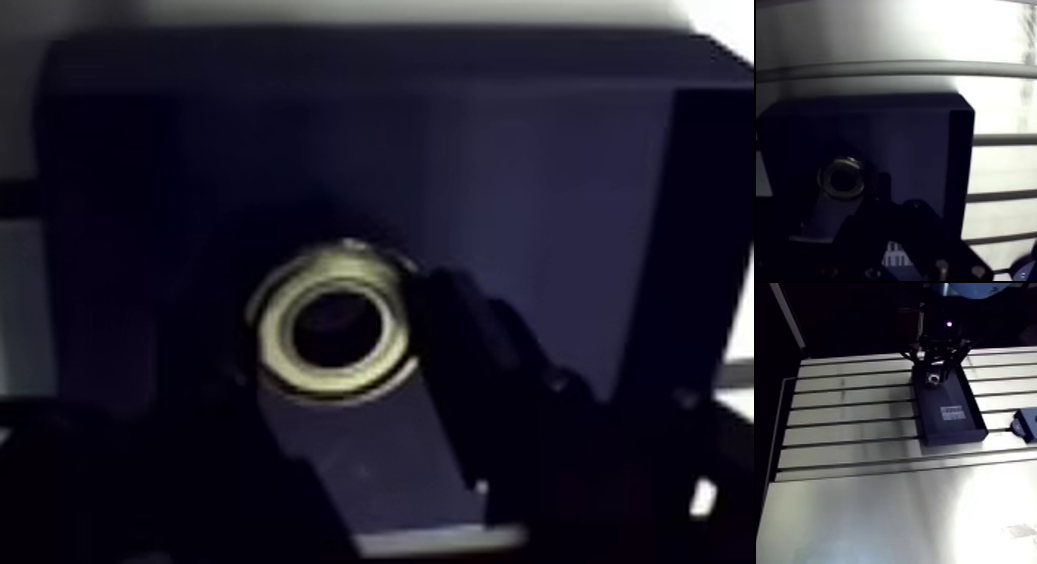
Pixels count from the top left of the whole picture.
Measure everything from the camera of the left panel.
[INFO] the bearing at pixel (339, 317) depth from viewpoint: 18.6 centimeters
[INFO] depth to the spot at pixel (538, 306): 21.1 centimeters
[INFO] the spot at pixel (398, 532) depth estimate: 23.6 centimeters
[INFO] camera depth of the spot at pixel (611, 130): 19.4 centimeters
